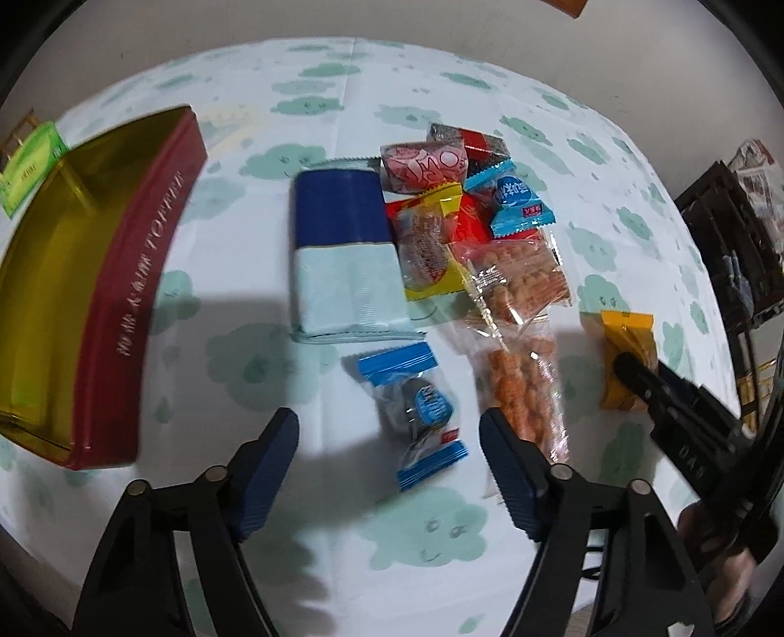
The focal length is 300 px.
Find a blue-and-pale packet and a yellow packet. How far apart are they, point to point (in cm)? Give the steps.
Blue-and-pale packet: at (406, 379), depth ≈ 13.5 cm
Yellow packet: at (627, 330), depth ≈ 16.2 cm
Difference across the image ≈ 15.7 cm
Depth difference = 16.2 - 13.5 = 2.7 cm
Distance = √(difference across the image² + depth difference²) = √(15.7² + 2.7²) = 15.9 cm
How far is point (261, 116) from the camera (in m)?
0.202
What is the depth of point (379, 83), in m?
0.248
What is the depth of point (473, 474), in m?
0.139
